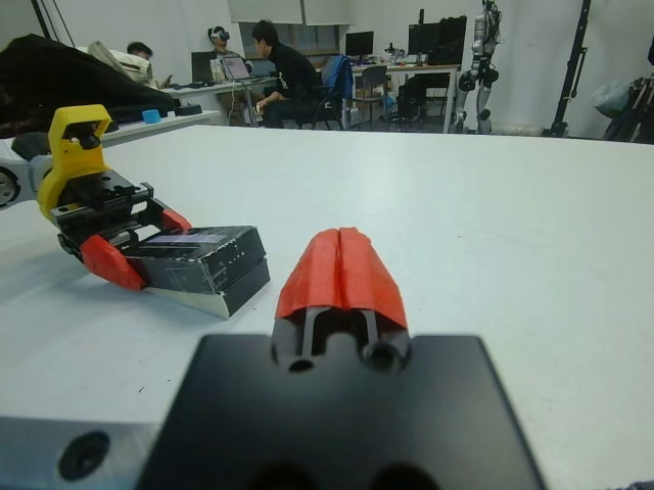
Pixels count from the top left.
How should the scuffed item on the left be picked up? Grip it firmly by its opposite sides
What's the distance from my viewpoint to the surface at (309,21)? 12 feet
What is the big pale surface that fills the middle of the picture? A white tabletop
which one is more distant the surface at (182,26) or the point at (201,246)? the surface at (182,26)
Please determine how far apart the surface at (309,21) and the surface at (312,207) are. 15 feet
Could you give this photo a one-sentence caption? A robot gripper with red fingertips holds a dark box on a white table while people sit in the background of a lab.
